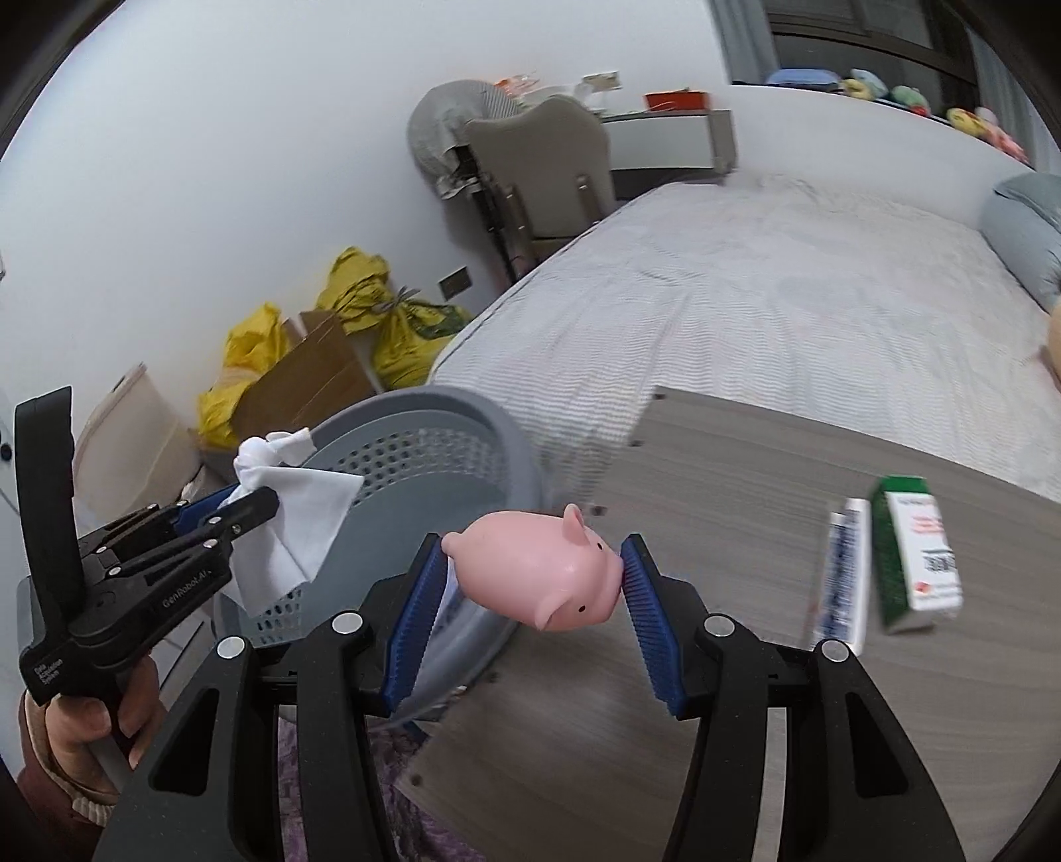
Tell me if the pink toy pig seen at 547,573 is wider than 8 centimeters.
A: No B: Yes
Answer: A
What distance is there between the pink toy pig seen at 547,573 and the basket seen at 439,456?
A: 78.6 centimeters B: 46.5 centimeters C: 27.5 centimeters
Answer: C
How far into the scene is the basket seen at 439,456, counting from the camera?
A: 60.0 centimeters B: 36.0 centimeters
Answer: B
